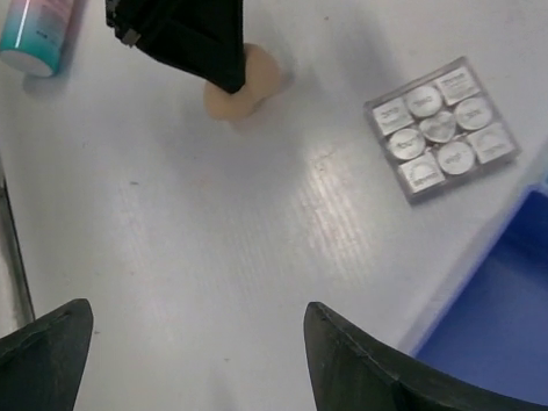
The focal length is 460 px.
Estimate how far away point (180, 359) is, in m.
0.311
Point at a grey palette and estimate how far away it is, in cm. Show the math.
Location: (441, 128)
Edges: (386, 157), (495, 105)
Apparent size = sqrt((495 - 386)^2 + (157 - 105)^2) = 121 px
True size: about 6.9 cm
Depth = focal length * true size / apparent size = 460 * 6.9 / 121 = 26.2 cm
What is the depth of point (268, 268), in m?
0.302
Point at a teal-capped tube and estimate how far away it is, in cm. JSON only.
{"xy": [41, 26], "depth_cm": 34.6}
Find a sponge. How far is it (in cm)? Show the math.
Location: (259, 77)
Edges: (213, 116), (272, 56)
Apparent size = sqrt((272 - 213)^2 + (116 - 56)^2) = 84 px
True size: about 5.4 cm
Depth = focal length * true size / apparent size = 460 * 5.4 / 84 = 29.6 cm
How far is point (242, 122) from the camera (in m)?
0.323
